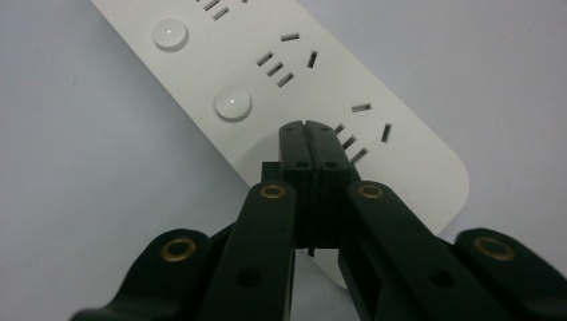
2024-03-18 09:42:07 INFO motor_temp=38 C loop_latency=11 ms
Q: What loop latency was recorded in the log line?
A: 11 ms
Q: When you look at this picture and think about how far things are from the camera, which would you say is nearer, pixel column 79, row 272 or pixel column 189, row 246?
A: pixel column 189, row 246
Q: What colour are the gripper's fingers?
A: Black
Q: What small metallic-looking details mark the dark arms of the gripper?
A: Brass-coloured rings
Q: Give the depth of the strip @ column 301, row 74 relative to the camera.
A: about 11.8 centimeters
Q: What is the true 3D distance from the strip @ column 301, row 74 to pixel column 189, row 246?
A: about 8.3 centimeters
Q: what depth is pixel column 96, row 54 at
A: about 15.7 centimeters
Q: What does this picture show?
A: A black robotic gripper is positioned over a white power strip lying on a plain, pale surface.
